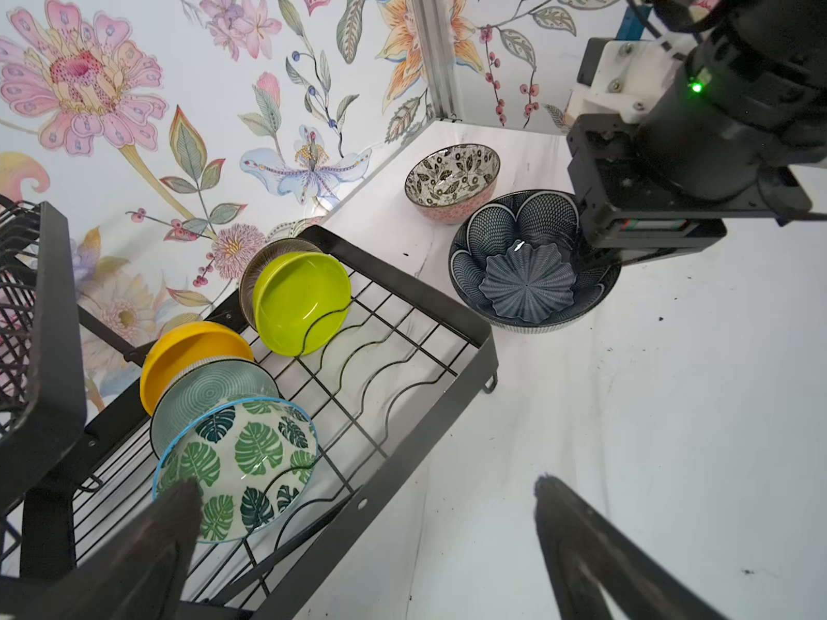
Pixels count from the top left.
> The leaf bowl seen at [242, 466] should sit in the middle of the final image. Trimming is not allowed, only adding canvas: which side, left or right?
left
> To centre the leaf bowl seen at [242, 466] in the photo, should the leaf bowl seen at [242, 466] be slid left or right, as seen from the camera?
right
